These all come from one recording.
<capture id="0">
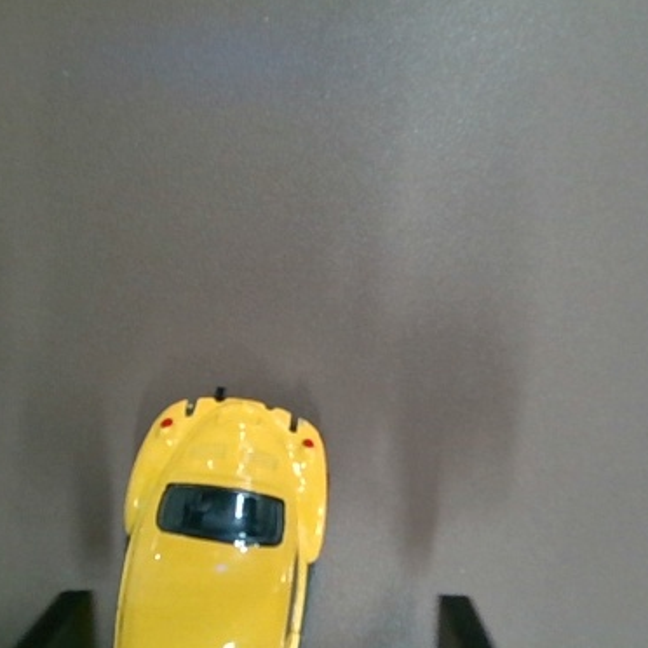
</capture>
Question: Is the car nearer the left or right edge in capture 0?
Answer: left

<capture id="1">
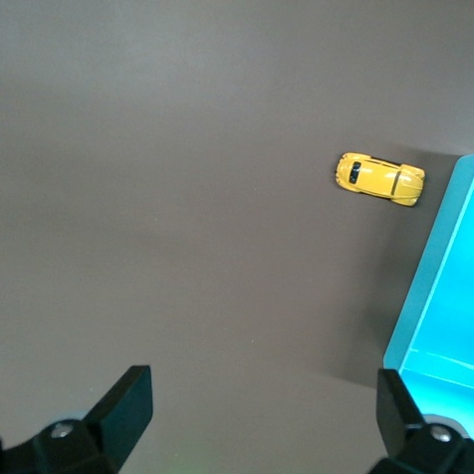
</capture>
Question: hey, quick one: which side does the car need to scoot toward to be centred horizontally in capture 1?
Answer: left

